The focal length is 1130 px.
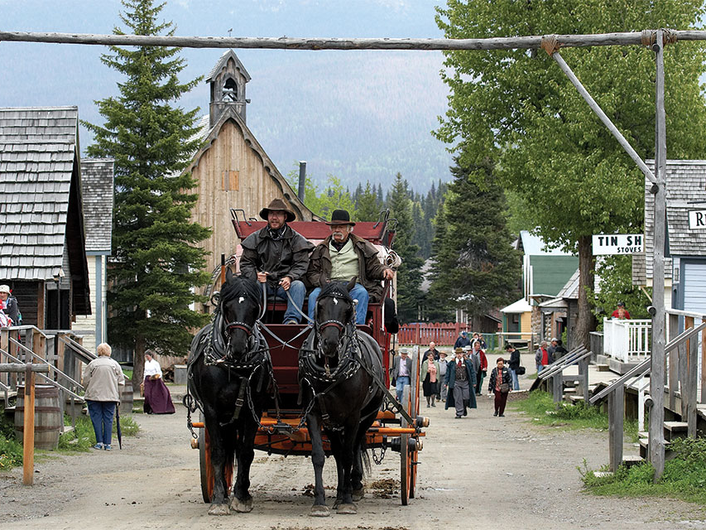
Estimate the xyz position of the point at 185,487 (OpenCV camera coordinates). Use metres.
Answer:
(-2.18, 2.90, 14.73)

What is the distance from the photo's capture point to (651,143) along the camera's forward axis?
1434 inches

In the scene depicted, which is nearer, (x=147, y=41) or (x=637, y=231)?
(x=147, y=41)

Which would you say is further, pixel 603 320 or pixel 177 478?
pixel 603 320

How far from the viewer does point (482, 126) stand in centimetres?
3964

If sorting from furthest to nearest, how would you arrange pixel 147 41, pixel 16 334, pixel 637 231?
pixel 637 231, pixel 16 334, pixel 147 41

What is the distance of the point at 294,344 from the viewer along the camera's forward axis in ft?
39.4

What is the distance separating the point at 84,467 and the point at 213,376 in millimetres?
7129

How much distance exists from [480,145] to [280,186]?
1472 centimetres

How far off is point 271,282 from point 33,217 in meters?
12.0

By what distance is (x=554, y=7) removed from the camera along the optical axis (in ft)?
121

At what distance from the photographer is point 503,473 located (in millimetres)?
17411

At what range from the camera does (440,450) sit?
70.2ft

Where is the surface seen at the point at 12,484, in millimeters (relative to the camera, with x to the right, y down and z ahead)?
(-4463, 2866, 14787)

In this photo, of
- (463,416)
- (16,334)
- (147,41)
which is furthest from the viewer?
(463,416)

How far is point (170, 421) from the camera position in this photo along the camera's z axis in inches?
1108

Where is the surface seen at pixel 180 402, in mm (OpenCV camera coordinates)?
(-5337, 4246, 34995)

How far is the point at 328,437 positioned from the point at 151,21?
26569 mm

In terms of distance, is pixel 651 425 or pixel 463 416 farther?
pixel 463 416

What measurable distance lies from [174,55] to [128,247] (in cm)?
668

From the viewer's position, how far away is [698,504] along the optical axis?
12.0 m

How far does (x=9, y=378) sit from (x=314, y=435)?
10421mm

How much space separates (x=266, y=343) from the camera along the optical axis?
11793 millimetres
